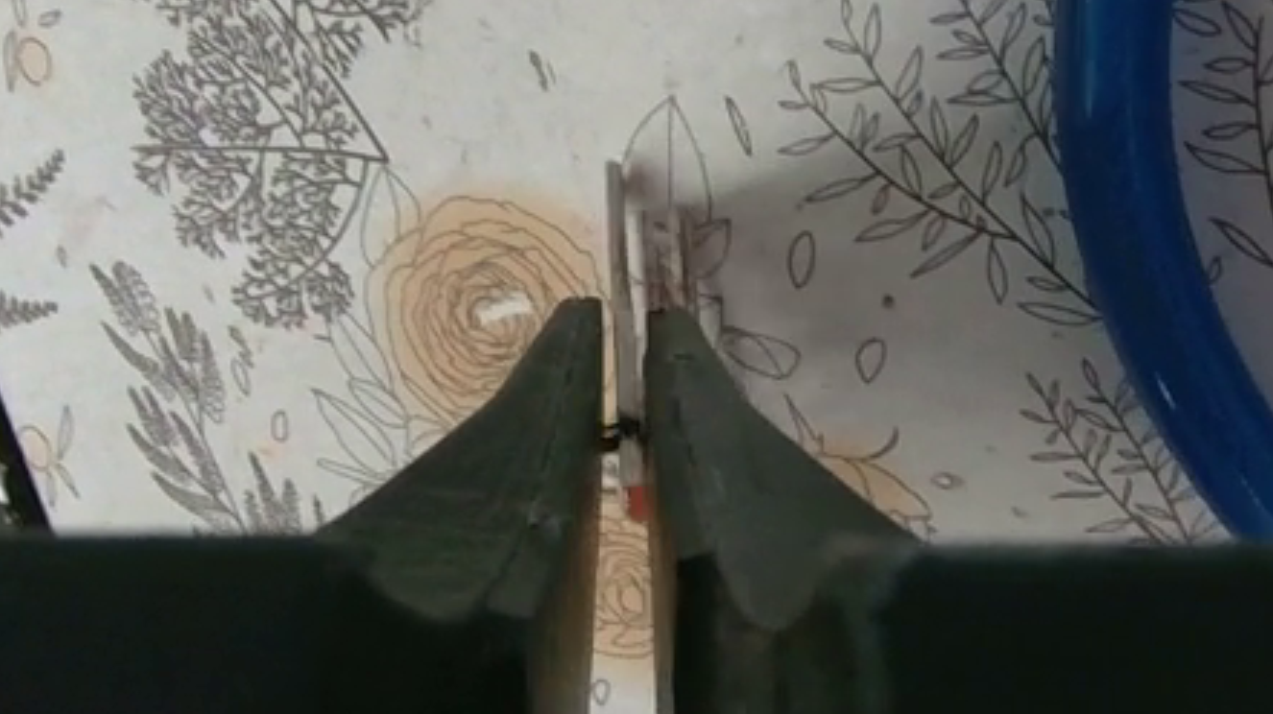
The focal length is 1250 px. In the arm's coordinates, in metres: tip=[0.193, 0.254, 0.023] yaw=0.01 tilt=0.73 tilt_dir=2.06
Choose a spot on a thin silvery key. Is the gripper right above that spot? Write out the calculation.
Thin silvery key: pixel (623, 280)
Where the gripper would land: (639, 318)
Offset right in the picture ≈ -0.007 m
Offset up in the picture ≈ 0.000 m
Picture right, in the arm's axes = (cos(yaw), sin(yaw)) = (cos(0.01), sin(0.01)) = (1.000, 0.010)
Picture up, in the arm's axes = (-sin(yaw), cos(yaw)) = (-0.010, 1.000)
Move = offset right · picture right + offset up · picture up = -0.007 · (1.000, 0.010) + 0.000 · (-0.010, 1.000) = (-0.007, 0.000) m
Goal = tip + move = (0.193, 0.254) + (-0.007, 0.000) = (0.186, 0.254) m
Distance to move = √((-0.007)² + 0.000²) = 0.007 m
Lined up (within 0.02 m)? 0.007 < 0.02, so yes
